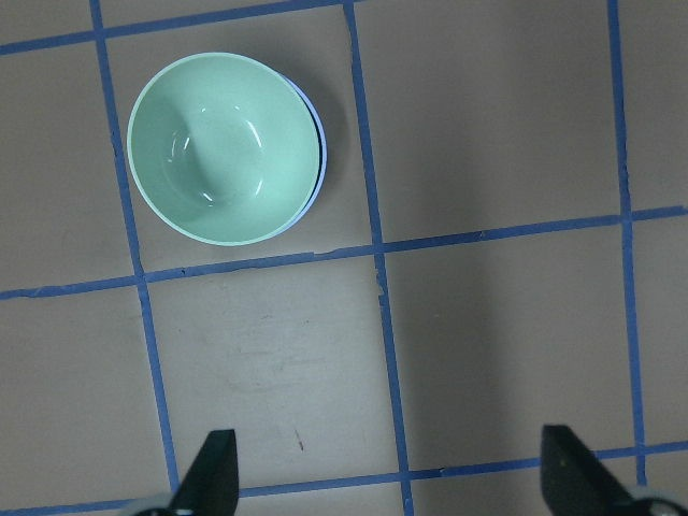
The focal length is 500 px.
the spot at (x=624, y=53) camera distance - 18.2 inches
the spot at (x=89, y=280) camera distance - 19.9 inches
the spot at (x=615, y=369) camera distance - 19.5 inches
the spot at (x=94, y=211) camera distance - 19.6 inches
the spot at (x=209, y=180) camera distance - 18.7 inches
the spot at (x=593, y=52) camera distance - 18.3 inches
